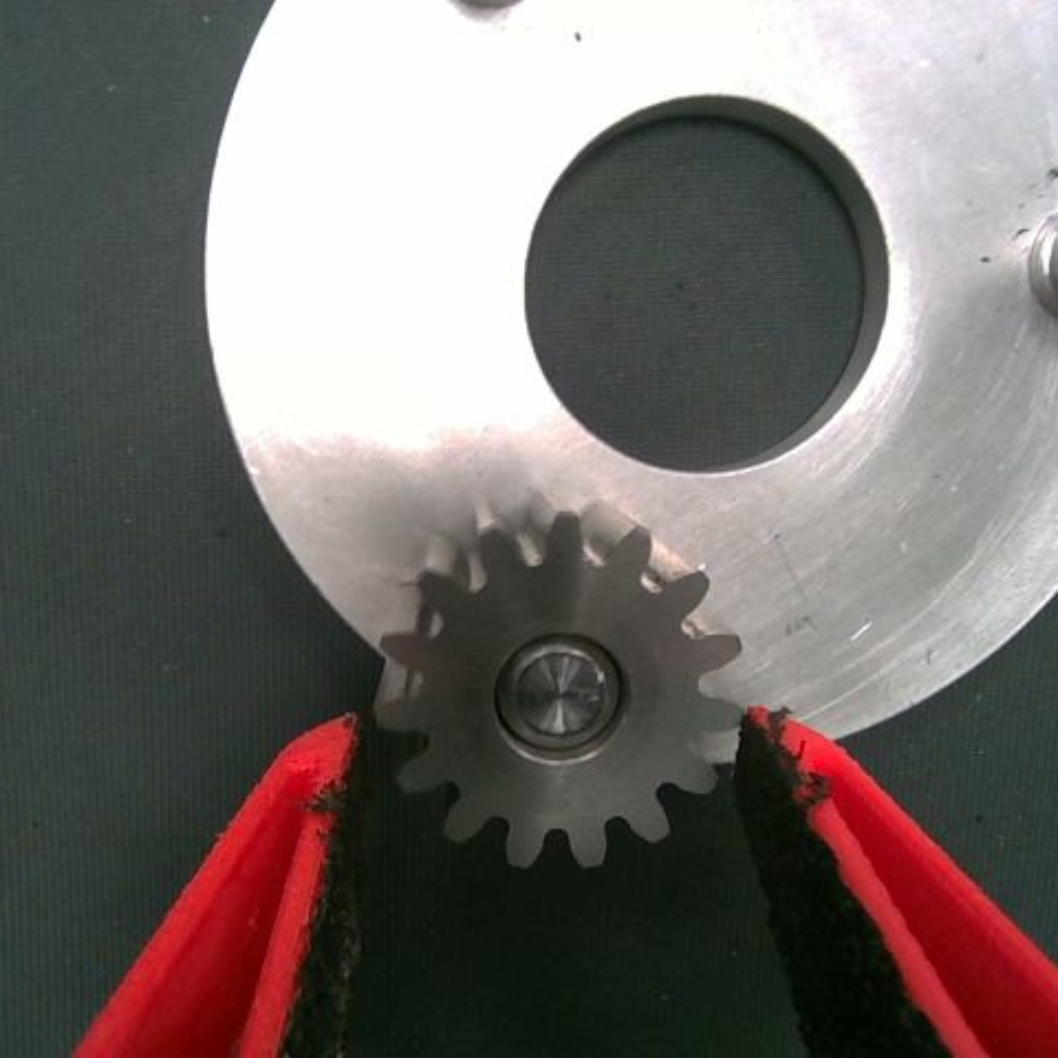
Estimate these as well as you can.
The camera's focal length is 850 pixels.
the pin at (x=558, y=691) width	1.3 centimetres
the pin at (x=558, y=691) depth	9.3 centimetres
